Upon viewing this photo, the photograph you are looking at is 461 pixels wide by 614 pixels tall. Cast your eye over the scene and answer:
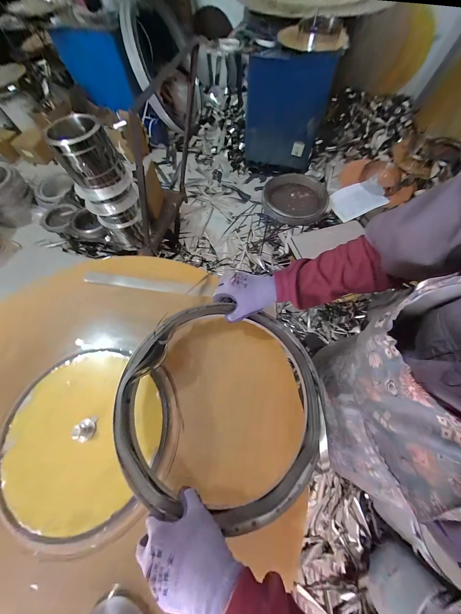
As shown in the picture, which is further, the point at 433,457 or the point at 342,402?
the point at 342,402

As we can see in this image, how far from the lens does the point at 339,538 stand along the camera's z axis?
87.4 cm

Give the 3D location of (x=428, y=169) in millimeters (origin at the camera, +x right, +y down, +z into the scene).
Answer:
(1255, -872, 1306)

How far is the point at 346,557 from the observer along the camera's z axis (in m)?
0.845

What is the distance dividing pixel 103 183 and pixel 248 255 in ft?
3.112

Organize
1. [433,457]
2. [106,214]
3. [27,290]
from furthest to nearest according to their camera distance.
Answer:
[106,214] → [27,290] → [433,457]

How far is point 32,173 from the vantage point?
183.9 cm

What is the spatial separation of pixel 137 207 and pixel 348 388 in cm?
136.5

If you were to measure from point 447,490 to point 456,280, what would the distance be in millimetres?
191

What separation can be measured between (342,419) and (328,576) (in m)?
0.953

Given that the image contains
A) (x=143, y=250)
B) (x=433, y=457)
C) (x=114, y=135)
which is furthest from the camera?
(x=114, y=135)

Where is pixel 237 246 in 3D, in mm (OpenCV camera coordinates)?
(56, -462, 1572)

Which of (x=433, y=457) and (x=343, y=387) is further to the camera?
(x=343, y=387)

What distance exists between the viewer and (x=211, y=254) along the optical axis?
1.537 m

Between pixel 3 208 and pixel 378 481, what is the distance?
266.4 cm

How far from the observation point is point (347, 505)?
910 mm

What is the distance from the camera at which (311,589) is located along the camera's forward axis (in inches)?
32.05

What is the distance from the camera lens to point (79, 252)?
1.612 meters

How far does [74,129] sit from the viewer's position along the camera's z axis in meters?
0.950

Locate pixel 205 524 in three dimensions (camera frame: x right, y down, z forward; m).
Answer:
(-0.030, 0.261, 0.247)

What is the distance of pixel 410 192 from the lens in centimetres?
115.5

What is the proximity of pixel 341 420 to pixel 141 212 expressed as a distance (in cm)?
138.2
